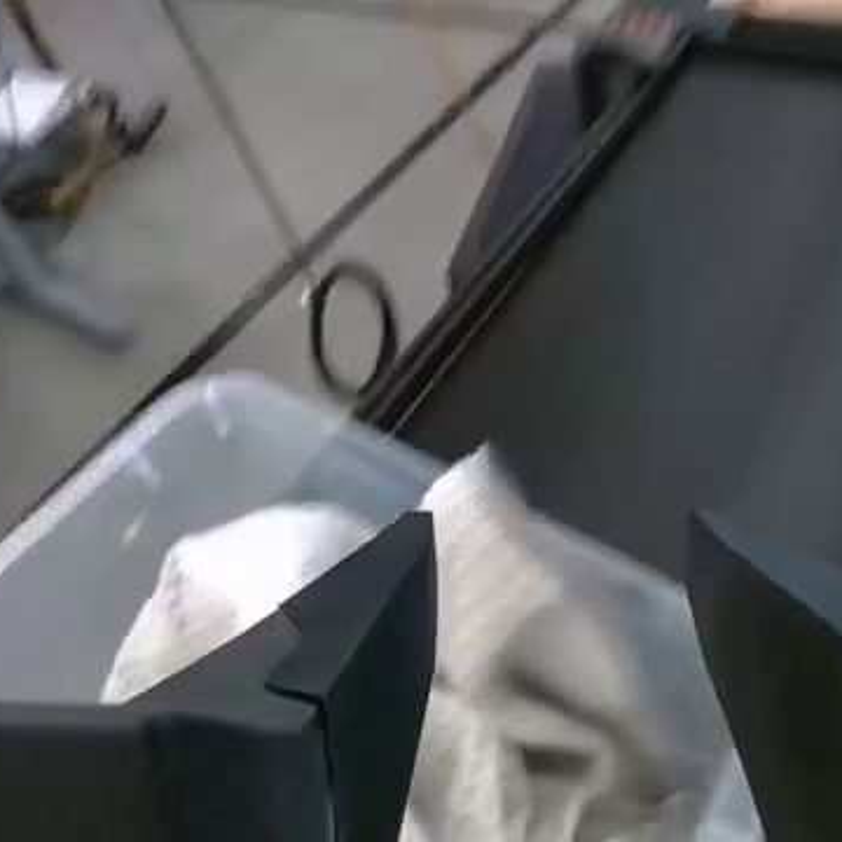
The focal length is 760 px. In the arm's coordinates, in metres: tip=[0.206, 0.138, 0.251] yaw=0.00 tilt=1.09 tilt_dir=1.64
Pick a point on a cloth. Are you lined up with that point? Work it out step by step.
Cloth: pixel (548, 763)
Where the gripper would land if lowered vertically: below the picture
Offset right in the picture ≈ -0.013 m
Offset up in the picture ≈ 0.015 m
Picture right, in the arm's axes = (cos(yaw), sin(yaw)) = (cos(0.00), sin(0.00)) = (1.000, 0.000)
Picture up, in the arm's axes = (-sin(yaw), cos(yaw)) = (0.000, 1.000)
Move = offset right × picture right + offset up × picture up = -0.013 × (1.000, 0.000) + 0.015 × (0.000, 1.000) = (-0.013, 0.015) m
New position = tip + move = (0.206, 0.138) + (-0.013, 0.015) = (0.193, 0.153) m
Distance to move = √((-0.013)² + 0.015²) = 0.01985 m
Lined up (within 0.02 m)? 0.01985 < 0.02, so yes
